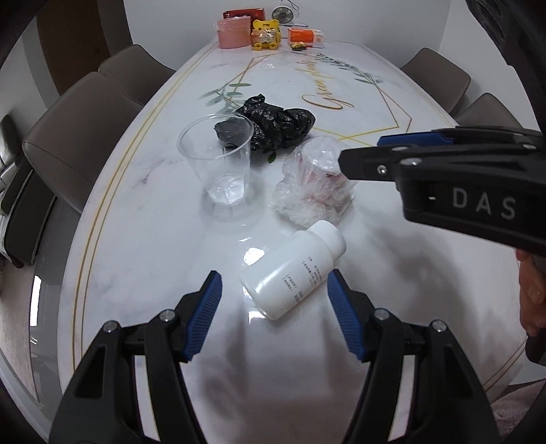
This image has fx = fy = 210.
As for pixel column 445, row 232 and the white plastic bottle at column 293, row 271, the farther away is pixel column 445, row 232.
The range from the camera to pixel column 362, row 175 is 4.2 inches.
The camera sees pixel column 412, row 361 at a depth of 5.3 inches.
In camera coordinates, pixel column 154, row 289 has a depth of 6.8 inches.
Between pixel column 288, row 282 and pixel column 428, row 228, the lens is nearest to pixel column 288, row 282.
